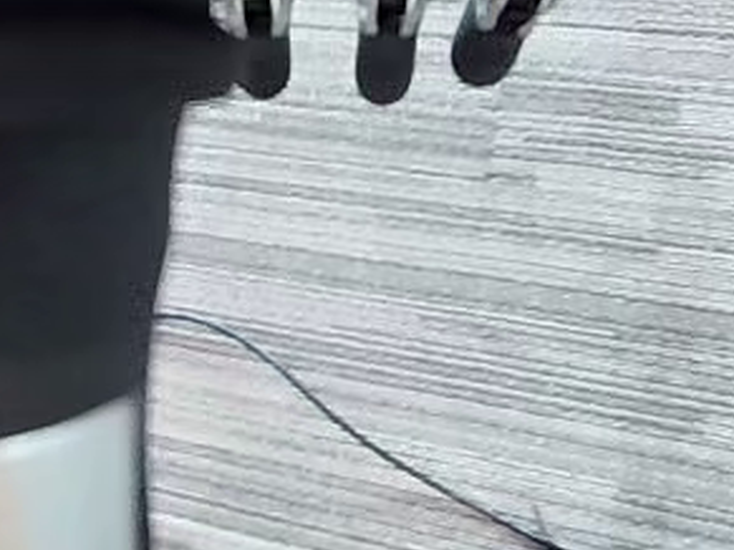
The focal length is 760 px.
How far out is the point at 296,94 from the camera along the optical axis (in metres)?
0.643

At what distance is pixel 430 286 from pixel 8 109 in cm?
55.2

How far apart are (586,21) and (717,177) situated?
157 mm

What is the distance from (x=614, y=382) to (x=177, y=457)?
0.336 m

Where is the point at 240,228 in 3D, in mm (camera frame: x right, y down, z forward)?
(-107, -40, 629)

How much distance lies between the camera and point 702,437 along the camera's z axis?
566 millimetres

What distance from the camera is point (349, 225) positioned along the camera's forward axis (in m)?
0.618

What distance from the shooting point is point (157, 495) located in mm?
594

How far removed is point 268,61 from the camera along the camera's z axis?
18.1 centimetres

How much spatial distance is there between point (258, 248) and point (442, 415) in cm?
19.7

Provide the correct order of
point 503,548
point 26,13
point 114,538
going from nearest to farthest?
1. point 26,13
2. point 114,538
3. point 503,548

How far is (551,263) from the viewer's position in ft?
1.957

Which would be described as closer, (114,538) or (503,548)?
(114,538)

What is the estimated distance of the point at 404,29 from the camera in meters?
0.195

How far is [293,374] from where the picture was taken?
0.601 metres

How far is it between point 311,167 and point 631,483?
1.103 feet

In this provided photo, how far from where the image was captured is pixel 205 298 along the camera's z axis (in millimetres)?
622

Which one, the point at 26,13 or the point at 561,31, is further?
the point at 561,31

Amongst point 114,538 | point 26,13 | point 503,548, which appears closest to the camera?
point 26,13

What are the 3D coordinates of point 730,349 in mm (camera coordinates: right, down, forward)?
(253, 52, 574)

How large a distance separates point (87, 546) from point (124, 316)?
0.026 meters

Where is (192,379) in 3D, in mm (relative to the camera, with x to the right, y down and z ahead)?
(-143, 85, 608)

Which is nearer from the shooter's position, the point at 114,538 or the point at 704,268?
the point at 114,538
